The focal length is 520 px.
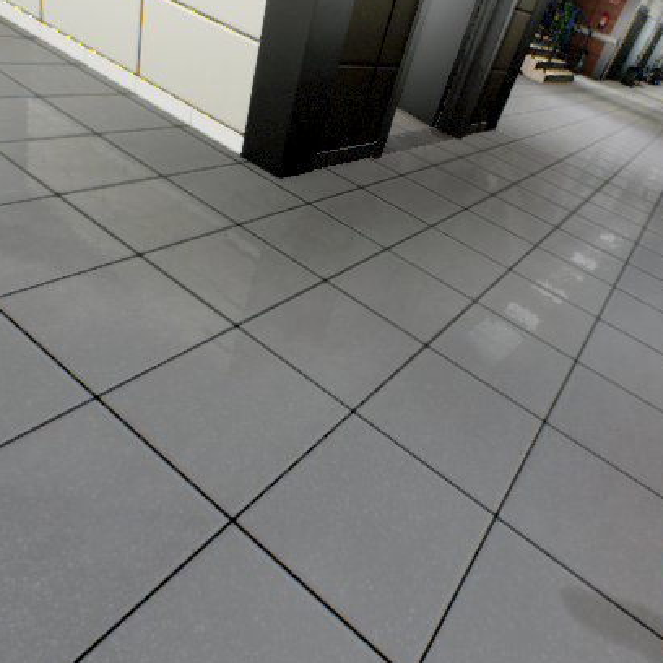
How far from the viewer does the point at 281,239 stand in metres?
2.32

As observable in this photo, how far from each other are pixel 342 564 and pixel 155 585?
1.30 feet

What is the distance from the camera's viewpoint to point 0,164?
2.22 meters

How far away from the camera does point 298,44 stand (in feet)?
8.00

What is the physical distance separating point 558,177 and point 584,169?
2.56 feet

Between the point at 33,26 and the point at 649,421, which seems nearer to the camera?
the point at 649,421

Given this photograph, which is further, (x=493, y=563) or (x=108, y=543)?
(x=493, y=563)

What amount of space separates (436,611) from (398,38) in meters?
3.02

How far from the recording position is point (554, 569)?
53.5 inches

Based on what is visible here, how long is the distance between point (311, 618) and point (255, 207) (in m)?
1.84

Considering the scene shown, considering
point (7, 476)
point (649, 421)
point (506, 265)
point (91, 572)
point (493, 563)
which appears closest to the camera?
point (91, 572)

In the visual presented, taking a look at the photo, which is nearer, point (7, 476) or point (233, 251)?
point (7, 476)

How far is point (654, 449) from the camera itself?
6.00 ft

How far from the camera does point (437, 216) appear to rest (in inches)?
118

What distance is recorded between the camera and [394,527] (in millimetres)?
1346

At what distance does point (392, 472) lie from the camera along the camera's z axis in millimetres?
1477

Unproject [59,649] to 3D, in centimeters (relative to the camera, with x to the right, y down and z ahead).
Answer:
(-47, 55, 101)

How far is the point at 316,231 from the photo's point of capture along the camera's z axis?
8.09 ft

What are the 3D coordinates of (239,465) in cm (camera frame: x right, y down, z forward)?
(-23, 33, 138)

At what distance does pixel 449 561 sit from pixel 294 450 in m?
0.48

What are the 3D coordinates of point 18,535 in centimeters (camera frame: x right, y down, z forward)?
(-62, 40, 114)

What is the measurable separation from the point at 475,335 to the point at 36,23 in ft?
12.1

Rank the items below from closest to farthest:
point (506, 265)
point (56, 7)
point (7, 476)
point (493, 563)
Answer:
point (7, 476) < point (493, 563) < point (506, 265) < point (56, 7)
